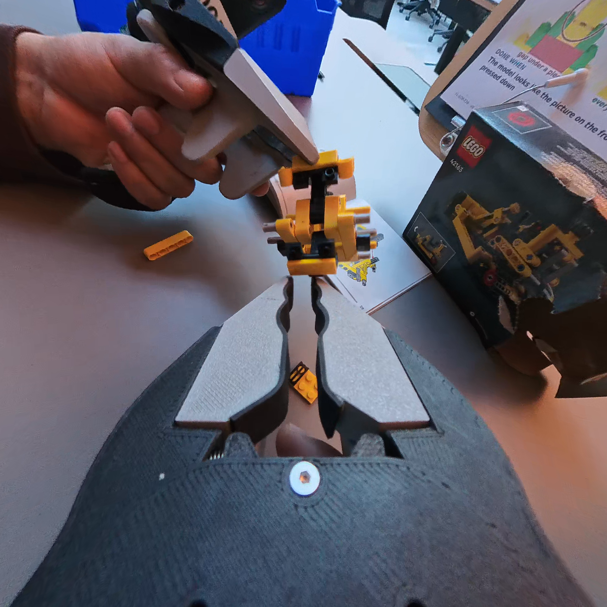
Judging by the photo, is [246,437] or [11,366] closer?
[246,437]

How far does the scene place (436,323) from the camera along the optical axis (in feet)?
0.745

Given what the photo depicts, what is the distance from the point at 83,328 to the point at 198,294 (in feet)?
0.245

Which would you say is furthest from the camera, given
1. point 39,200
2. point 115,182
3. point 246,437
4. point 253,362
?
point 39,200

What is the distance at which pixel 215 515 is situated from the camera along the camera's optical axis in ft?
0.147

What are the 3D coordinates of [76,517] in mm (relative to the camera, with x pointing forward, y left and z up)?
(47, 42, -40)

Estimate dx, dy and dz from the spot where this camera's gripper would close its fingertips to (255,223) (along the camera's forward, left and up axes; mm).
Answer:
(93, 46, 63)

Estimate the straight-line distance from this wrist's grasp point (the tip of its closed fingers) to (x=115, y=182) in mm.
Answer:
146

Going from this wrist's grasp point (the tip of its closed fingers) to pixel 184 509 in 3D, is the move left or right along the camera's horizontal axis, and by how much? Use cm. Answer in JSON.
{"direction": "left", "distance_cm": 2.1}

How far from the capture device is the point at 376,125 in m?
0.393

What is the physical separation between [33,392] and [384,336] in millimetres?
197

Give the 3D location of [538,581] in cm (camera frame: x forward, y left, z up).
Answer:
(3.9, -3.6, -4.2)

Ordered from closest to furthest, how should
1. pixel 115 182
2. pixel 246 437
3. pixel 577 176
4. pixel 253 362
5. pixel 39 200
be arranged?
pixel 246 437 < pixel 253 362 < pixel 577 176 < pixel 115 182 < pixel 39 200

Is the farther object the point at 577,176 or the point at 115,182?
the point at 115,182

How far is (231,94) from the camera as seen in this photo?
0.136m

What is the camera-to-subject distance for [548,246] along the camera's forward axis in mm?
157

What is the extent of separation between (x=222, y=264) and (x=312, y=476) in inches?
7.54

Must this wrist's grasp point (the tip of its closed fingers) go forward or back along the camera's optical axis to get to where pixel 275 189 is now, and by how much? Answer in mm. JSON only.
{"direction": "forward", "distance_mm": 83}

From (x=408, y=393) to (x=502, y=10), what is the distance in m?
0.362

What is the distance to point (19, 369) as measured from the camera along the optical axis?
0.151 meters

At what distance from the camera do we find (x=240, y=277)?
0.698ft

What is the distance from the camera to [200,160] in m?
0.140

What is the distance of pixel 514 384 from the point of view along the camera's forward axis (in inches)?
8.29

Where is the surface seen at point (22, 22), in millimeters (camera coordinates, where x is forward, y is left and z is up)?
(345, 380, 380)

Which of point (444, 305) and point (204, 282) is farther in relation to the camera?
point (444, 305)

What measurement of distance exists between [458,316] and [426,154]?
27.7 cm

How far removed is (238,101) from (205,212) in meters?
0.123
